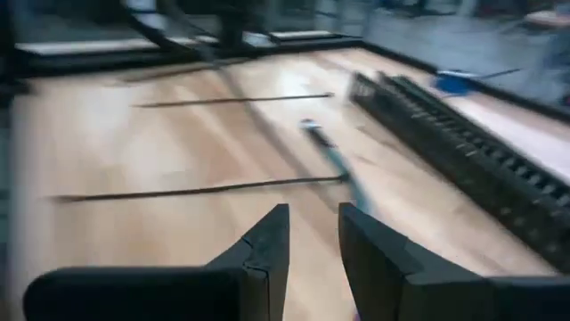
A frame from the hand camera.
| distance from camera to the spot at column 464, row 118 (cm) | 35.5 |
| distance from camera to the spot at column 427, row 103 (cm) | 39.6 |
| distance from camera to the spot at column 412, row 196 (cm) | 29.5 |
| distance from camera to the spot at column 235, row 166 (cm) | 30.5 |
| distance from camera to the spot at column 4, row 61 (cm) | 40.2 |
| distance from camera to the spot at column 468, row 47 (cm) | 373.4 |
